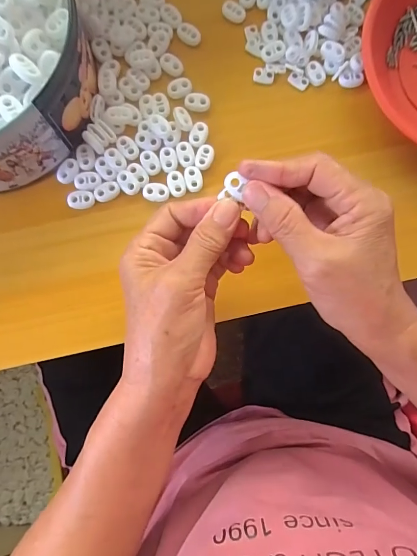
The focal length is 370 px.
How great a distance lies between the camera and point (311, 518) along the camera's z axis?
22.1 centimetres

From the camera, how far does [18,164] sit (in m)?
0.289

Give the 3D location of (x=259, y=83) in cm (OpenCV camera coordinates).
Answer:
(4.6, -17.7, 33.8)

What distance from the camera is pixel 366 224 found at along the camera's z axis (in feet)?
0.688

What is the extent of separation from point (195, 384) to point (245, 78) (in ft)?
0.889

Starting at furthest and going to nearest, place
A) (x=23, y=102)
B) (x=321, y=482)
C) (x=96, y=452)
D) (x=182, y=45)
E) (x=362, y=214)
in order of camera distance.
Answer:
1. (x=182, y=45)
2. (x=321, y=482)
3. (x=23, y=102)
4. (x=96, y=452)
5. (x=362, y=214)

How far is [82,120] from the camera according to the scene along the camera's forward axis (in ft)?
1.020

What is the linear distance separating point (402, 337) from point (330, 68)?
251 millimetres

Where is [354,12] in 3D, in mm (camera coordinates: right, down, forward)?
(134, -243, 342)

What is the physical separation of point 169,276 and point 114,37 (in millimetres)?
241

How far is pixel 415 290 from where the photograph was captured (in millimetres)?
460

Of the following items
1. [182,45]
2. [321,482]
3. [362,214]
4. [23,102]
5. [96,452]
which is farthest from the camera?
[182,45]

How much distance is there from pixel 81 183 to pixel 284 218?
0.188 metres

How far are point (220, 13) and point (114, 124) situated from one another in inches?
5.66

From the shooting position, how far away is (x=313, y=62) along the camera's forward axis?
335 millimetres

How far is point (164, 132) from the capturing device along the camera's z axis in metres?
0.321

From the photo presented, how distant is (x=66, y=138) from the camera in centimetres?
30.4

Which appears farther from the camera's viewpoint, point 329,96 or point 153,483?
point 329,96

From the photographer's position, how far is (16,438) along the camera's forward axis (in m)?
0.732

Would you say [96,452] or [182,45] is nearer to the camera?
[96,452]

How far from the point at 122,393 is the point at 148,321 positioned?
49mm

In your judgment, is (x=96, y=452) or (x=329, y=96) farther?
(x=329, y=96)

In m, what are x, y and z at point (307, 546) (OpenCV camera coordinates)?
(0.055, 0.148, 0.205)
